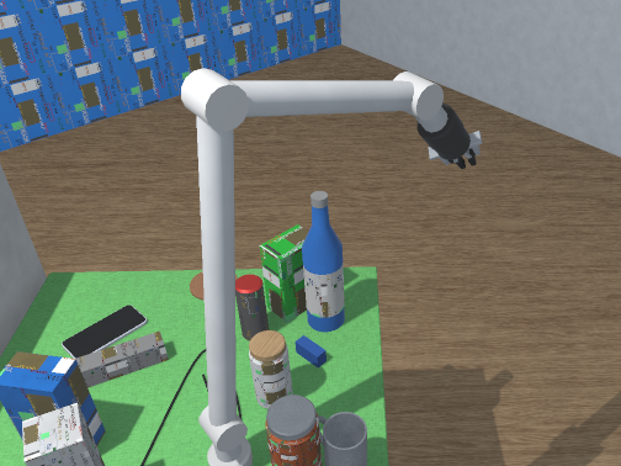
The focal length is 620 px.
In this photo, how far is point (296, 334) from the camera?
124.5cm

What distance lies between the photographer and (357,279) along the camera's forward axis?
1367 mm

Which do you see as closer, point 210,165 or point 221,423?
point 210,165

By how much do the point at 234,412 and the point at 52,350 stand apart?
0.498 m

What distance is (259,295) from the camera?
3.849 ft

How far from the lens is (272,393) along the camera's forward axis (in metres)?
1.073

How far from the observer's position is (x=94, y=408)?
1.051 m

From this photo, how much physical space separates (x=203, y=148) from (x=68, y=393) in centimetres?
49.7

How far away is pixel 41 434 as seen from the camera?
85.0 centimetres

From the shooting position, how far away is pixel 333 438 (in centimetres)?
99.1

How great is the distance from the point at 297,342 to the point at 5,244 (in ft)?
2.038

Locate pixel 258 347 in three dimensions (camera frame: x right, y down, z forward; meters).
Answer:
(-0.084, 0.187, 1.038)

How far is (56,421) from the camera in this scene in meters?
0.866

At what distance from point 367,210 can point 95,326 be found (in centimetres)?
181.3

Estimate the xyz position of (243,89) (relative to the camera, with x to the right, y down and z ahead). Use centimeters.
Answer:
(-7.2, -15.6, 68.6)

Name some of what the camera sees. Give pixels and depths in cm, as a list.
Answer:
- jar [293,443]: 89.3 cm
- bottle [323,269]: 114.7 cm
- box [122,359]: 116.9 cm
- can [251,305]: 117.6 cm
